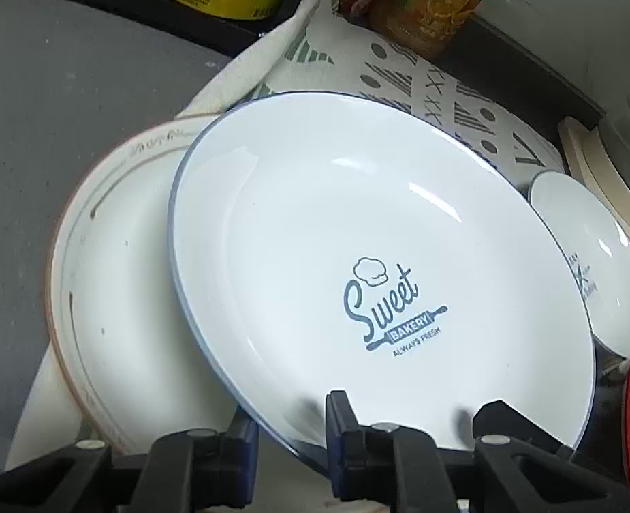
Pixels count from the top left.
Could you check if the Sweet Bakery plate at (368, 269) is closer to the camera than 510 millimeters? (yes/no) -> yes
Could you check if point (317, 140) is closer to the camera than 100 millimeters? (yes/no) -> no
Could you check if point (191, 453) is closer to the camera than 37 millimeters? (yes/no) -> no
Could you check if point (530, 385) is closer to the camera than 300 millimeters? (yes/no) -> yes
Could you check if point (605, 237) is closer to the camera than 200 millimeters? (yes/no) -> no
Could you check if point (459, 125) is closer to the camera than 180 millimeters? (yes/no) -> no
